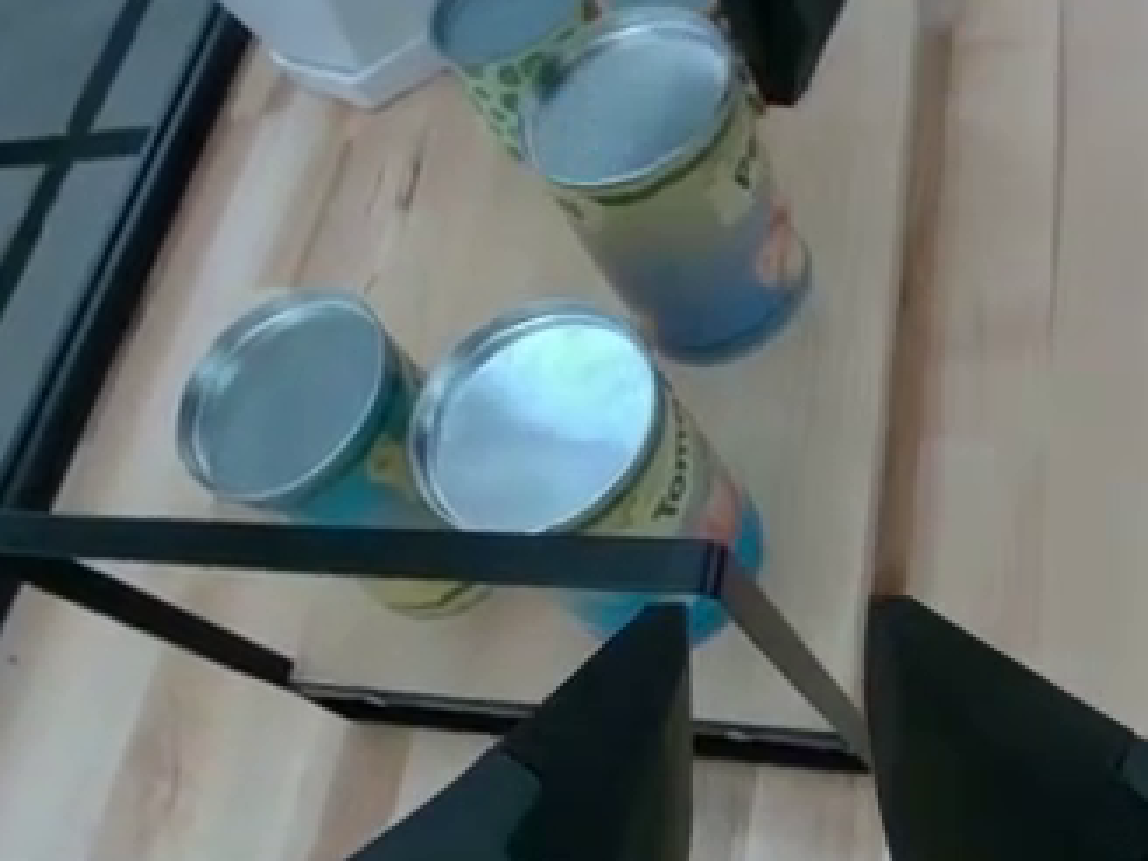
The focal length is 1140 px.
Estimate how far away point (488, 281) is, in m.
0.452
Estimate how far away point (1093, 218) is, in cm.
43.0
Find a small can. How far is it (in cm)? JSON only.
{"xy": [561, 446], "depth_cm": 28.4}
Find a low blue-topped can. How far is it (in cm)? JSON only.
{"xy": [645, 155], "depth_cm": 32.2}
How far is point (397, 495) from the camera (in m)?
0.325
